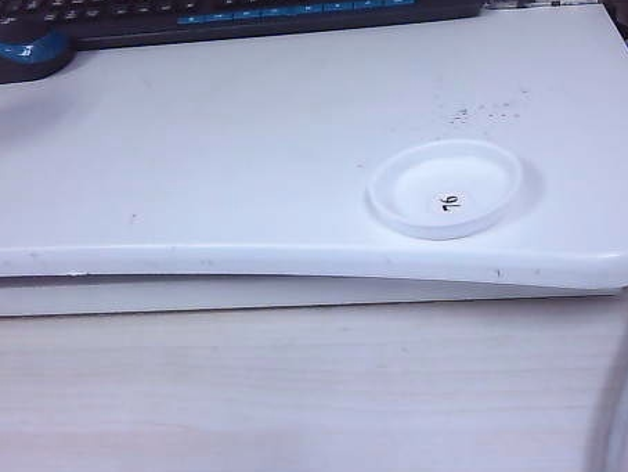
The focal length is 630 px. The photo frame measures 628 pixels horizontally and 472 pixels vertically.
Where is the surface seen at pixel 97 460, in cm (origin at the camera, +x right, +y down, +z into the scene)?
(-9.1, 9.5, 27.4)

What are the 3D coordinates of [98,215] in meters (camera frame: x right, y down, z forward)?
(-0.106, -0.010, 0.325)

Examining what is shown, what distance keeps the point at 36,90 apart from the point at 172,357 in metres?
0.265

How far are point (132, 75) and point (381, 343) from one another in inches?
11.46

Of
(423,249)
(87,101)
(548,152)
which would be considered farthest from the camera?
(87,101)

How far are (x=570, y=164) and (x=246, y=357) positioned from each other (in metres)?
0.178

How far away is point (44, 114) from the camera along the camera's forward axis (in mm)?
439

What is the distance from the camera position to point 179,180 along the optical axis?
33.8cm

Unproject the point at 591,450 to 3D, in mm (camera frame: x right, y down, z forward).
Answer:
(106, 82, 231)

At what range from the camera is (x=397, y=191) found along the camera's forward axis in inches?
11.30

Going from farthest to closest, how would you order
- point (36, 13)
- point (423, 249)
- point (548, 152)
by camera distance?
point (36, 13)
point (548, 152)
point (423, 249)

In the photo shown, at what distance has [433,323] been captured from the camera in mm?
298

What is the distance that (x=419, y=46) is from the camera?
423 mm

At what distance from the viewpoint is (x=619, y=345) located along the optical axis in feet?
0.875

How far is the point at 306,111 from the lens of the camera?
0.376m

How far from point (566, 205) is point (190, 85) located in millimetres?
275

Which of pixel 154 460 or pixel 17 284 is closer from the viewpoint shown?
pixel 154 460

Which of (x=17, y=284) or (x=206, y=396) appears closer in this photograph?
(x=206, y=396)

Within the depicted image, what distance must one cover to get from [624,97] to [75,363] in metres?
0.312

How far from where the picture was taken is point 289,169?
32.6cm

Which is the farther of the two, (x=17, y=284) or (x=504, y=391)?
(x=17, y=284)

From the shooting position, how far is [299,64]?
0.437m

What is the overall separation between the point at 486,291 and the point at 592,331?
5.3 cm
